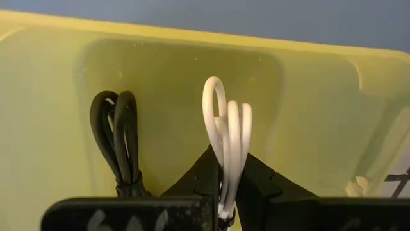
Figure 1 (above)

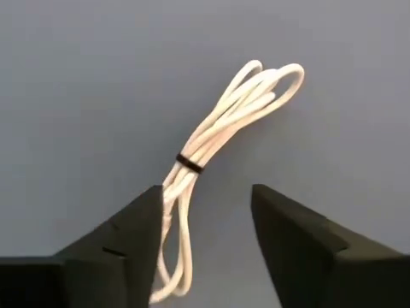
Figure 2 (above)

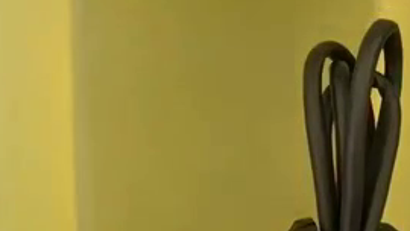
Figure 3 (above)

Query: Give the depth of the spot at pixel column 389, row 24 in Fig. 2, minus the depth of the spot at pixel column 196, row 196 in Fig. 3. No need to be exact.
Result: -5cm
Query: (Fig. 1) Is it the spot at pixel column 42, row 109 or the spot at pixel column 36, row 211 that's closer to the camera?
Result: the spot at pixel column 42, row 109
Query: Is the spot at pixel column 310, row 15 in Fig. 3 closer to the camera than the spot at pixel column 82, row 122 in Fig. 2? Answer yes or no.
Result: no
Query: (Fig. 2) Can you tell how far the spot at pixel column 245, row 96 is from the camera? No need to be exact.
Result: 12cm
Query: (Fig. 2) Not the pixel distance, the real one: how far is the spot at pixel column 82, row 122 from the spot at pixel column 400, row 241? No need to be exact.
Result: 18cm
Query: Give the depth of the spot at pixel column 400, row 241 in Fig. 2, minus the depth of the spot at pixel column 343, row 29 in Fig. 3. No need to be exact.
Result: -4cm
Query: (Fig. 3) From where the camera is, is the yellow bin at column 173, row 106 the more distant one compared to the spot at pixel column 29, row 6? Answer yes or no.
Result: yes
